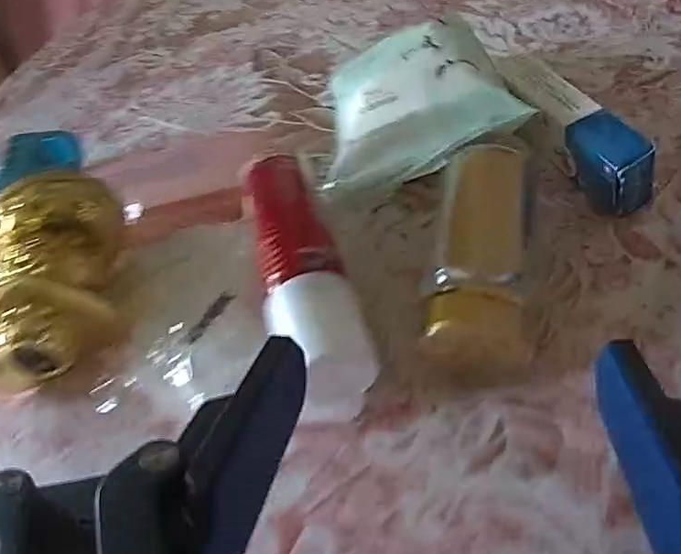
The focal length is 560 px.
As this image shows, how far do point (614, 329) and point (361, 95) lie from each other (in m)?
0.169

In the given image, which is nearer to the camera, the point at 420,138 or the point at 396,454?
the point at 396,454

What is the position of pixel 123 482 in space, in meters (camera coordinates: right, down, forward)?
(-0.034, 0.031, 0.078)

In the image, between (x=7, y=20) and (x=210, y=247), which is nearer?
(x=210, y=247)

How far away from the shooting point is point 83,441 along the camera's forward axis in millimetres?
236

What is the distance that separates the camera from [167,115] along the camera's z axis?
39.3cm

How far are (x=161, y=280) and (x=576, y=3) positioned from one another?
0.345m

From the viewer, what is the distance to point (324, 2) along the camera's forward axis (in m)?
0.452

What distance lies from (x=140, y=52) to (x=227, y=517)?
51.0 cm

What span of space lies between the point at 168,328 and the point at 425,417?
4.44 inches

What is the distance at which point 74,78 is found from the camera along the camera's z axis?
0.502 meters

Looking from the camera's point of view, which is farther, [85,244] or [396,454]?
[85,244]

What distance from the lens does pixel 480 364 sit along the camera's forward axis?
0.194m

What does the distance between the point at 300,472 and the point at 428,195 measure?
0.475 feet

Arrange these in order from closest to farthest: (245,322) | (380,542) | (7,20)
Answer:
(380,542) → (245,322) → (7,20)

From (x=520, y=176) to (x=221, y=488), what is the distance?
0.181 metres

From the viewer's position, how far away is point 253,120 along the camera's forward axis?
0.356m

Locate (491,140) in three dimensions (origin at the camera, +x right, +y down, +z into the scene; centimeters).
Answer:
(6.6, -6.0, 23.7)

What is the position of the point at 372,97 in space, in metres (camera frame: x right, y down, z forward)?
(0.015, -0.089, 0.273)

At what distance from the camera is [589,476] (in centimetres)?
16.4

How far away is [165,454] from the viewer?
0.084 m

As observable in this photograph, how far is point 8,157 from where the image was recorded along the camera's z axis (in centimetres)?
32.5

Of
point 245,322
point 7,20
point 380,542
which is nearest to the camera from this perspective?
point 380,542
